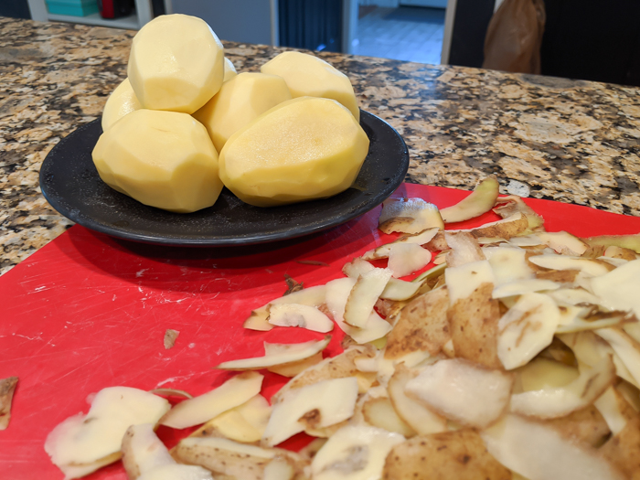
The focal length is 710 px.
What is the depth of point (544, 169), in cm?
51.2
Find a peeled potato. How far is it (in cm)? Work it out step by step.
Position in the image: (294, 154)
Endpoints: (221, 176), (364, 133)
Size in pixels = √((364 − 221)² + (176 − 133)²) = 149 px
Actual size ≈ 8.1 cm
Depth = focal length × actual size / size in pixels = 710 × 8.1 / 149 = 38.6 cm
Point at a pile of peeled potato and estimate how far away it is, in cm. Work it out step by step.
Position in the image: (227, 124)
Endpoints: (103, 113), (367, 138)
Size in pixels = √((367 − 103)² + (138 − 113)²) = 265 px
Actual size ≈ 14.7 cm
Depth = focal length × actual size / size in pixels = 710 × 14.7 / 265 = 39.4 cm
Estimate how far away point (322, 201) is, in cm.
40.5
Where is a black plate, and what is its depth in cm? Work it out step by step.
Position in the image: (227, 213)
Endpoints: (48, 199), (400, 183)
Size in pixels = √((400 − 48)² + (199 − 183)²) = 352 px
Actual size ≈ 19.5 cm
Depth = focal length × actual size / size in pixels = 710 × 19.5 / 352 = 39.3 cm
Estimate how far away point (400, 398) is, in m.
0.30
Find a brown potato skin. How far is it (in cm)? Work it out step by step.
Position in the image: (443, 459)
Endpoints: (387, 458), (510, 472)
Size in pixels = √((510 − 387)² + (472 − 458)²) = 124 px
Actual size ≈ 5.0 cm
Depth = focal length × actual size / size in pixels = 710 × 5.0 / 124 = 28.6 cm
